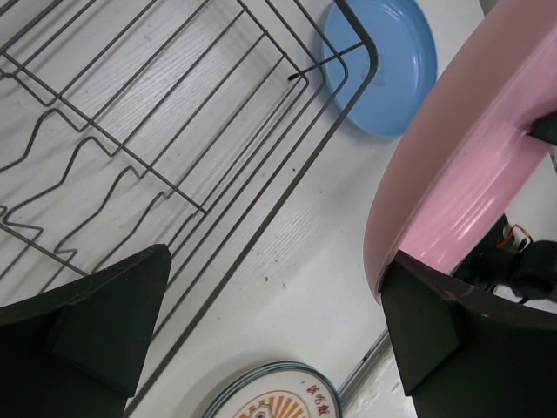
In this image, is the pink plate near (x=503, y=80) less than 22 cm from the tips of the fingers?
Yes.

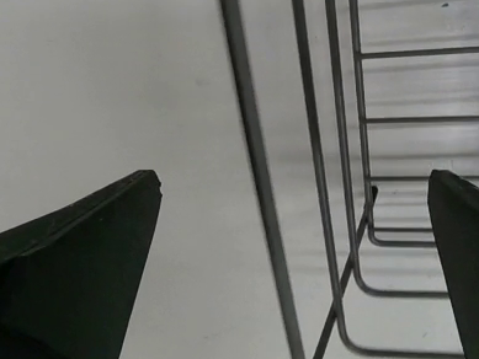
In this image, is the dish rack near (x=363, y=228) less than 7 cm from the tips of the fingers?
No.

